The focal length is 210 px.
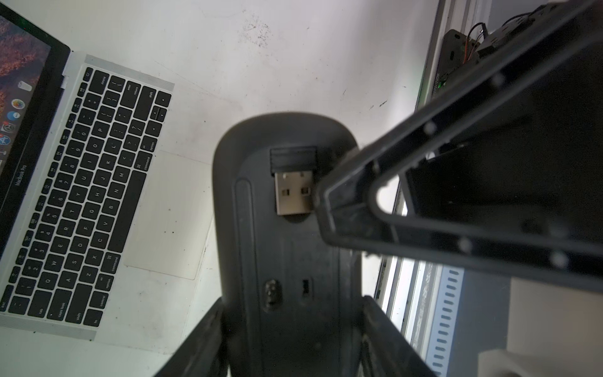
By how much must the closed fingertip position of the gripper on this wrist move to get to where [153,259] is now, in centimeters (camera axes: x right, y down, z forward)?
(-17.8, 3.3, 16.3)

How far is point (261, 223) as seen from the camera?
0.233 feet

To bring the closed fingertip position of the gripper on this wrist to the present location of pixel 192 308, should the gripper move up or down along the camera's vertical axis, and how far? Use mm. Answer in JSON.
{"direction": "down", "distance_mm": 94}

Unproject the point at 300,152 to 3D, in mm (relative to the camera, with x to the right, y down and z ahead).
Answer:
(1, -11, 71)

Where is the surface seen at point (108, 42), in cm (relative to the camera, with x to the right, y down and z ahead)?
(-24.0, -17.0, 26.7)

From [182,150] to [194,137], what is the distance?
0.023 metres

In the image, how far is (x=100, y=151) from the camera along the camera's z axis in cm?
25.5

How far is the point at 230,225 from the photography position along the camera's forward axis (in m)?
0.072

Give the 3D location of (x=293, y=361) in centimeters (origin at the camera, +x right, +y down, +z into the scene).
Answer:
(-0.2, 5.8, 7.5)

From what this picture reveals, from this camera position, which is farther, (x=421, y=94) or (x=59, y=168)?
(x=421, y=94)

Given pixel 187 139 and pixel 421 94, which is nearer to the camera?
pixel 187 139

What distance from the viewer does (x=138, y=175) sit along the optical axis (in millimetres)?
261

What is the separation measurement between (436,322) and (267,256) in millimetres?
377

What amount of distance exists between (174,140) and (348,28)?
0.301 meters

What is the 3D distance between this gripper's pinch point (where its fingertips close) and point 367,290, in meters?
0.257

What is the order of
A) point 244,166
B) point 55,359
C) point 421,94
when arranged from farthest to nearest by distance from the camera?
point 421,94 > point 55,359 > point 244,166

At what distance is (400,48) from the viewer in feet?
1.133

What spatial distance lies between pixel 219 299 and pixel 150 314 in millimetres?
240

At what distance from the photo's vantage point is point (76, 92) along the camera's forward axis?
10.03 inches

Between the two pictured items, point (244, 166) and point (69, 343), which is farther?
point (69, 343)

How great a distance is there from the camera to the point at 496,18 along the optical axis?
1.254ft

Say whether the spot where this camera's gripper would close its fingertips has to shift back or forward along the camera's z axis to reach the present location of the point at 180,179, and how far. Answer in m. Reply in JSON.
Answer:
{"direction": "forward", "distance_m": 0.175}

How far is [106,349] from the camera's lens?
249mm

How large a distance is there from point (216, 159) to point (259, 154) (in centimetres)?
1.7

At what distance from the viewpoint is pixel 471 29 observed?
345 mm

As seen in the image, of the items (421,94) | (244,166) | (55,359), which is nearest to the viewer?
(244,166)

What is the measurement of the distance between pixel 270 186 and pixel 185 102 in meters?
0.268
